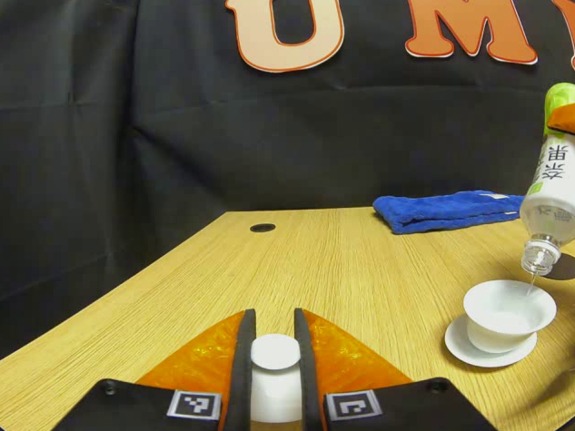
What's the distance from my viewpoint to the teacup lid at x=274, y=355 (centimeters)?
From the lens, the teacup lid at x=274, y=355 is about 11 cm away.
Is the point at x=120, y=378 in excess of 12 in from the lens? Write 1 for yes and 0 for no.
0
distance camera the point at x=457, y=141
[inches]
The z-distance from the camera to the point at x=457, y=141 is 24 in.
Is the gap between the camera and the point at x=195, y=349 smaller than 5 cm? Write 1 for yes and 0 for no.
0
